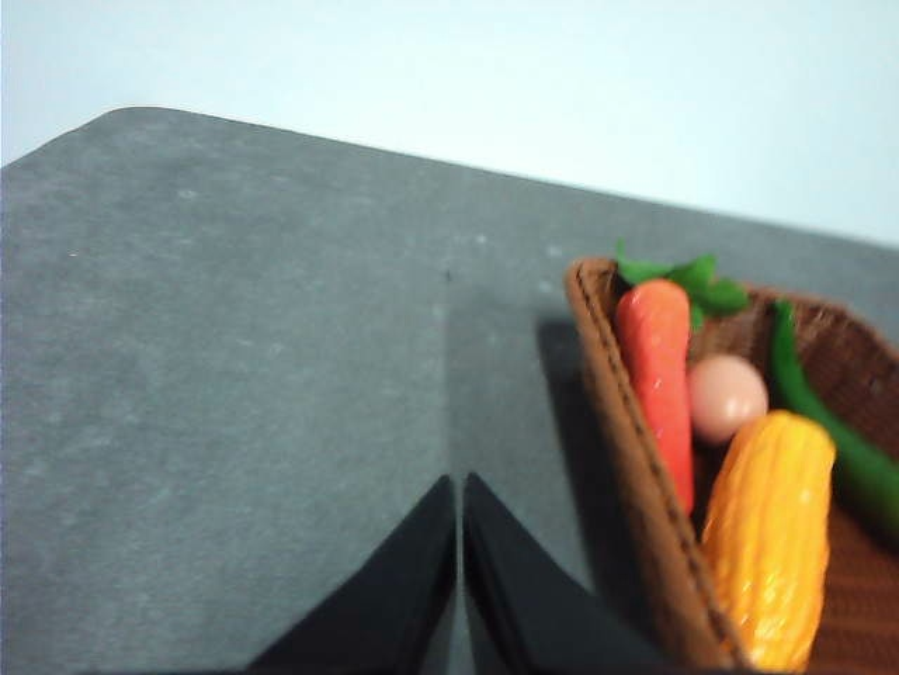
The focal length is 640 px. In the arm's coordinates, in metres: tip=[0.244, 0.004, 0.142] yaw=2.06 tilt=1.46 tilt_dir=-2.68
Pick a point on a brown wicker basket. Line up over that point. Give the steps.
Brown wicker basket: at (632, 438)
Spot straight below the gripper: below the picture
Offset right in the picture: about 0.080 m
Offset up in the picture: about 0.112 m
Picture right, in the arm's axes = (cos(yaw), sin(yaw)) = (cos(2.06), sin(2.06)) = (-0.470, 0.883)
Picture up, in the arm's axes = (-sin(yaw), cos(yaw)) = (-0.883, -0.470)
Move = offset right * picture right + offset up * picture up = 0.080 * (-0.470, 0.883) + 0.112 * (-0.883, -0.470) = (-0.136, 0.018) m
New position = tip + move = (0.244, 0.004) + (-0.136, 0.018) = (0.108, 0.022) m
Length of the move = sqrt((-0.136)^2 + 0.018^2) = 0.137 m
Lined up to begin with (within 0.02 m)? 0.137 >= 0.02, so no
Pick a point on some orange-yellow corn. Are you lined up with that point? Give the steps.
Orange-yellow corn: at (771, 535)
Spot straight below the gripper: below the picture
Offset right in the picture: about 0.130 m
Offset up in the picture: about 0.081 m
Picture right, in the arm's axes = (cos(yaw), sin(yaw)) = (cos(2.06), sin(2.06)) = (-0.470, 0.883)
Picture up, in the arm's axes = (-sin(yaw), cos(yaw)) = (-0.883, -0.470)
Move = offset right * picture right + offset up * picture up = 0.130 * (-0.470, 0.883) + 0.081 * (-0.883, -0.470) = (-0.133, 0.077) m
New position = tip + move = (0.244, 0.004) + (-0.133, 0.077) = (0.111, 0.081) m
Length of the move = sqrt((-0.133)^2 + 0.077^2) = 0.154 m
Lined up (within 0.02 m)? 0.154 >= 0.02, so no
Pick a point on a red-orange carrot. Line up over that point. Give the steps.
Red-orange carrot: at (659, 371)
Spot straight below the gripper: below the picture
Offset right in the picture: about 0.115 m
Offset up in the picture: about 0.184 m
Picture right, in the arm's axes = (cos(yaw), sin(yaw)) = (cos(2.06), sin(2.06)) = (-0.470, 0.883)
Picture up, in the arm's axes = (-sin(yaw), cos(yaw)) = (-0.883, -0.470)
Move = offset right * picture right + offset up * picture up = 0.115 * (-0.470, 0.883) + 0.184 * (-0.883, -0.470) = (-0.217, 0.015) m
New position = tip + move = (0.244, 0.004) + (-0.217, 0.015) = (0.027, 0.019) m
Length of the move = sqrt((-0.217)^2 + 0.015^2) = 0.218 m
Lined up to begin with (within 0.02 m)? 0.218 >= 0.02, so no
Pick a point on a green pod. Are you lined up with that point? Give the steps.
Green pod: at (860, 466)
Spot straight below the gripper: below the picture
Offset right in the picture: about 0.215 m
Offset up in the picture: about 0.154 m
Picture right, in the arm's axes = (cos(yaw), sin(yaw)) = (cos(2.06), sin(2.06)) = (-0.470, 0.883)
Picture up, in the arm's axes = (-sin(yaw), cos(yaw)) = (-0.883, -0.470)
Move = offset right * picture right + offset up * picture up = 0.215 * (-0.470, 0.883) + 0.154 * (-0.883, -0.470) = (-0.237, 0.117) m
New position = tip + move = (0.244, 0.004) + (-0.237, 0.117) = (0.007, 0.121) m
Length of the move = sqrt((-0.237)^2 + 0.117^2) = 0.264 m
Lined up (within 0.02 m)? 0.264 >= 0.02, so no
